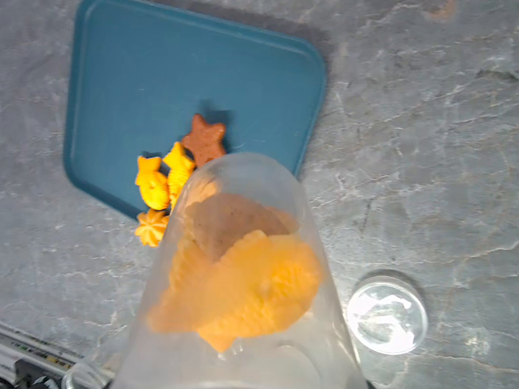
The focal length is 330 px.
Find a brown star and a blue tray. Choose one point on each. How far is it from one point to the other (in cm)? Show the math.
Brown star: at (202, 142), depth ≈ 32.8 cm
Blue tray: at (163, 63), depth ≈ 35.3 cm
Gap across the image ≈ 9.6 cm
Depth gap = 35.3 - 32.8 = 2.5 cm
Straight-line distance = √(gap across the image² + depth gap²) = √(9.6² + 2.5²) = 9.9 cm
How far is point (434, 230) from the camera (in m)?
0.270
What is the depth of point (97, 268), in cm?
46.7
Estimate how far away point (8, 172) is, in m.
0.520
